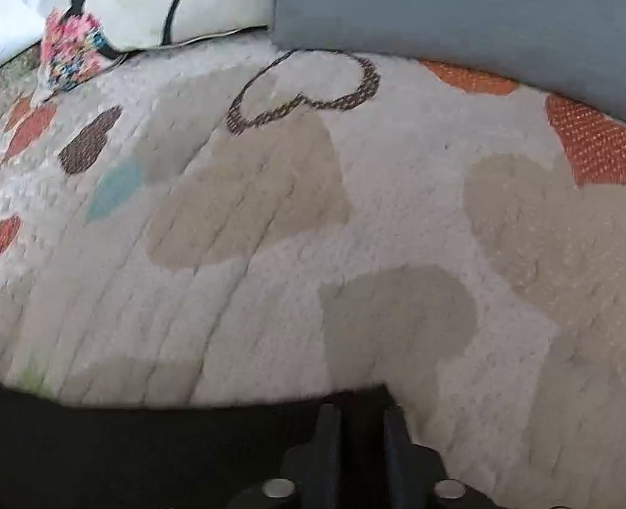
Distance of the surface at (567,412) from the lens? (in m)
0.111
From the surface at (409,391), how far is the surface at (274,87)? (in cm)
22.3
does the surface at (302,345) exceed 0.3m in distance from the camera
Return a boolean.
false
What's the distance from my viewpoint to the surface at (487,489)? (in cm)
10.2
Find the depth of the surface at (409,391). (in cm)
12.6
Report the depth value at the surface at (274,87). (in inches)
9.9
